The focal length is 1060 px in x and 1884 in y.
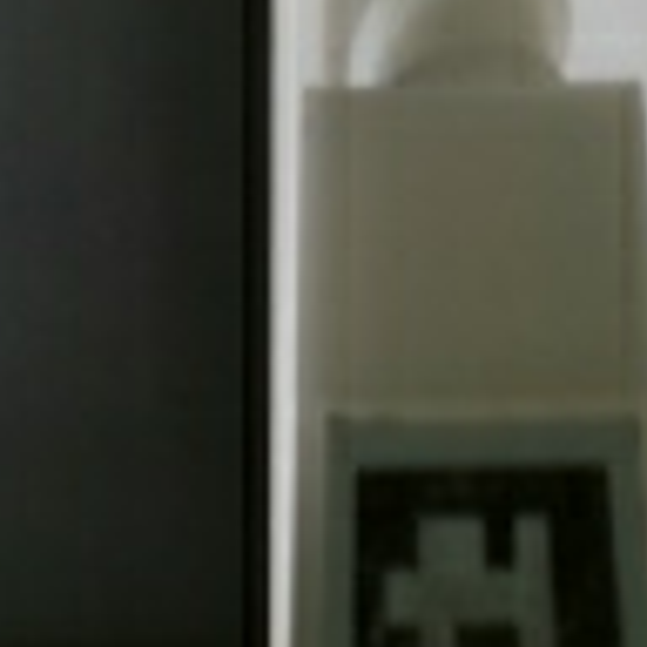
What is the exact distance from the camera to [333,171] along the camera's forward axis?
0.085m

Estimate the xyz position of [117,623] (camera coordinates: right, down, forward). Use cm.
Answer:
(-4.4, 3.6, 23.1)

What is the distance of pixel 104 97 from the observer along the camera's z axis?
0.181 metres

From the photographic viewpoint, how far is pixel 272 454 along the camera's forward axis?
210mm

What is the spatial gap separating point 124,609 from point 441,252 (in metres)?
0.160

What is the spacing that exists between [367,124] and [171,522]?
14.0 centimetres

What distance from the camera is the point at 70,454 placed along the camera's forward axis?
21.3 cm

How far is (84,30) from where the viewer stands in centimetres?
17.6

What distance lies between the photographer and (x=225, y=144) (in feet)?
0.599

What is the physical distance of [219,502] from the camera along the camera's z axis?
0.707 feet

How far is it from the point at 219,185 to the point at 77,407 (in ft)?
0.141

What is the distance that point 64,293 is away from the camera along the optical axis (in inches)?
7.79

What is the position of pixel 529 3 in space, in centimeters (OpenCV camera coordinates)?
(1.8, -1.6, 9.4)

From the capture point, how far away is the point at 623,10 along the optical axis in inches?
6.45

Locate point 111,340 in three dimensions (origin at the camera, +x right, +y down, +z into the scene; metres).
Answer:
(-0.039, 0.002, 0.201)

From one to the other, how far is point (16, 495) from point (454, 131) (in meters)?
0.154

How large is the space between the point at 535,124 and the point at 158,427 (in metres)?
0.135
